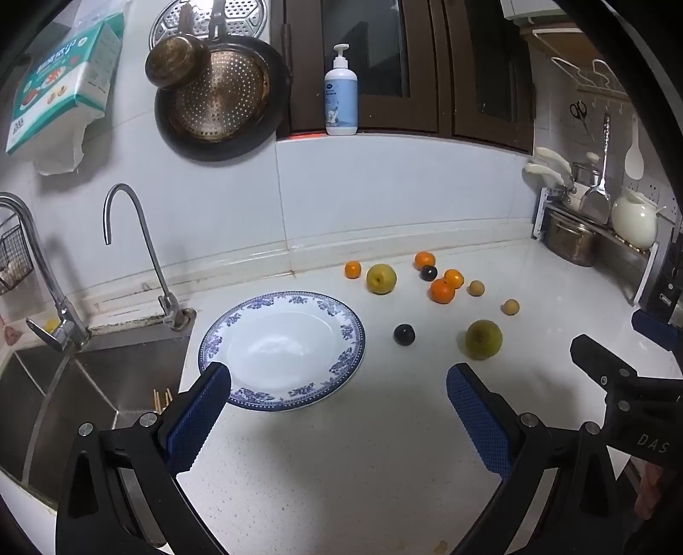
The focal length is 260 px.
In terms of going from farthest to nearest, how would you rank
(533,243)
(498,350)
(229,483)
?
(533,243)
(498,350)
(229,483)

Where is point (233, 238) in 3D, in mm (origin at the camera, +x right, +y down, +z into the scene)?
(-192, -95, 449)

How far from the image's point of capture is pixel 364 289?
1.449 feet

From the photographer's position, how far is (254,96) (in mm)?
295

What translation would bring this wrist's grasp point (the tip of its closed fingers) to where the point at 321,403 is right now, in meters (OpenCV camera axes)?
(-0.017, 0.085, 0.128)

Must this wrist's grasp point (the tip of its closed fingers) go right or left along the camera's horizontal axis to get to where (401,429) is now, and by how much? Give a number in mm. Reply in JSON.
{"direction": "right", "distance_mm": 62}

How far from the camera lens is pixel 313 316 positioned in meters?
0.377

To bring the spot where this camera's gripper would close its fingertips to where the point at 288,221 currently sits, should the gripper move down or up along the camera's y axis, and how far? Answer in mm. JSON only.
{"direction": "up", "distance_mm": 160}

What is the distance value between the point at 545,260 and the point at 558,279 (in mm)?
100

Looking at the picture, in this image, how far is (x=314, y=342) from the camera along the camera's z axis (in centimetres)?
33.3

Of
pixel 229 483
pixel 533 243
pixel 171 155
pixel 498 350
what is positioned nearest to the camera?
pixel 229 483

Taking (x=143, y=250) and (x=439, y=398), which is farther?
(x=143, y=250)

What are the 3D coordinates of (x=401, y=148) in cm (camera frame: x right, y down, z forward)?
(12.1, -27.1, 44.0)

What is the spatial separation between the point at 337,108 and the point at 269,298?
1.149 feet

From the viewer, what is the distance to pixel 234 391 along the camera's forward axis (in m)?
0.258

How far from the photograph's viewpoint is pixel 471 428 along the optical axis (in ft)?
0.262

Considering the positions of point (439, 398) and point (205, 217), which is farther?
point (205, 217)

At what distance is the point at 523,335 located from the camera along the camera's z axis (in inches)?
12.44

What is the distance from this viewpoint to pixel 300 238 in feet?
1.596

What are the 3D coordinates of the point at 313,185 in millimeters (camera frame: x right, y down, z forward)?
(-45, -185, 439)

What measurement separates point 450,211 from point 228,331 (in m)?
0.512

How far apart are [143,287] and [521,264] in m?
0.823

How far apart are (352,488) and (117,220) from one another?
1.815 feet

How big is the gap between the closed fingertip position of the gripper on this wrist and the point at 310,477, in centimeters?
14.5

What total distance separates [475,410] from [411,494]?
0.157 m

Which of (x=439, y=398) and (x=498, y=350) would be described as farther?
(x=498, y=350)

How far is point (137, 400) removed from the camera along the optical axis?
252 mm
